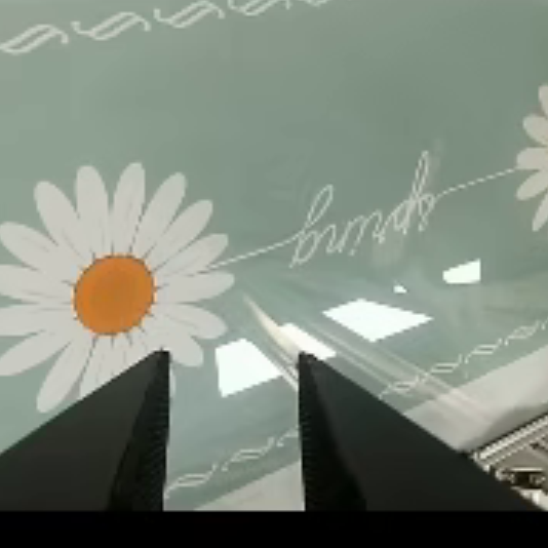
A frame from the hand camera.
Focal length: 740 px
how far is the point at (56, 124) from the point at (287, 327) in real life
It comes to 15.6 cm.
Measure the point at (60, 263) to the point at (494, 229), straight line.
Just about 26.0 cm.
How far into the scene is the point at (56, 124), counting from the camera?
About 28.7 cm from the camera.
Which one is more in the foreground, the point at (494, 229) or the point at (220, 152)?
the point at (220, 152)
